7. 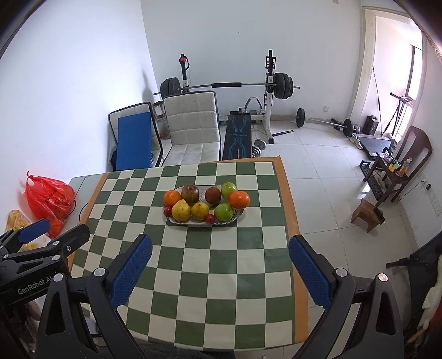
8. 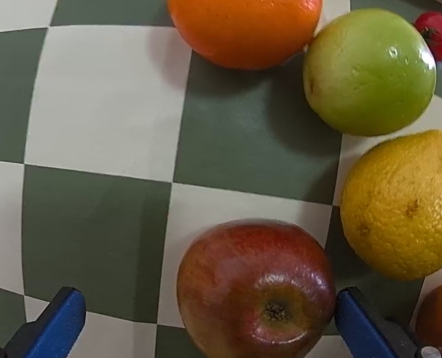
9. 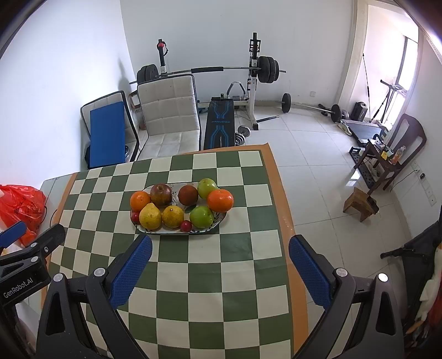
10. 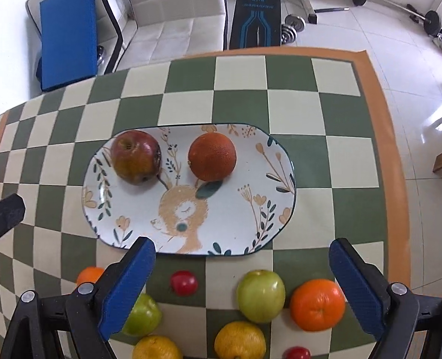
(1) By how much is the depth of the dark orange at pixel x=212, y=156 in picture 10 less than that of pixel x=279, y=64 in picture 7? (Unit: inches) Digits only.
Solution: 56.1
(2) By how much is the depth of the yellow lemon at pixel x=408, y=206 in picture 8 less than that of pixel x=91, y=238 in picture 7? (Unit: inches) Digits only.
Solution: 16.1
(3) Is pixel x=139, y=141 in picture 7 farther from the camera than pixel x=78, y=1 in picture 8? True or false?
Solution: true
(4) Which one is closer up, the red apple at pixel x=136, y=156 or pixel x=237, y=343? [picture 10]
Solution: pixel x=237, y=343
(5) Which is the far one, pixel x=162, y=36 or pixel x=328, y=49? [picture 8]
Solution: pixel x=162, y=36
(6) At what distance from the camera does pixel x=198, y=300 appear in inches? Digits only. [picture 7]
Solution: 15.3
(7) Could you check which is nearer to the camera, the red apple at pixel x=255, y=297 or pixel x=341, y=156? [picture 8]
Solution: red apple at pixel x=255, y=297
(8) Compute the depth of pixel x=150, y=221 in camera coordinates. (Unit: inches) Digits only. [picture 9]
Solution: 15.3
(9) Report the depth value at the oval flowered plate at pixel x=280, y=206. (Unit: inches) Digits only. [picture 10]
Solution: 10.2
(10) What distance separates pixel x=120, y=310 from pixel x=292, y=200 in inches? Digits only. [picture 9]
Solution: 52.9
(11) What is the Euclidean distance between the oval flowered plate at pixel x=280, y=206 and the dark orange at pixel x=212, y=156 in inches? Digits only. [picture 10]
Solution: 3.8
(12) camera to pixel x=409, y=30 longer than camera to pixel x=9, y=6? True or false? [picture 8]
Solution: false
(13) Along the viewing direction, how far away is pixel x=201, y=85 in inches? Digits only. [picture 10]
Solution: 13.3
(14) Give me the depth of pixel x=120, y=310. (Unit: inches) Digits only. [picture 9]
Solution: 11.8
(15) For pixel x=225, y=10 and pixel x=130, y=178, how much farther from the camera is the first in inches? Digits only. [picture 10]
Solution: 20.7
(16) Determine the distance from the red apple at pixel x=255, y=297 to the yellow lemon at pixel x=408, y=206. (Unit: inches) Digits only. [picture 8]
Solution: 3.0
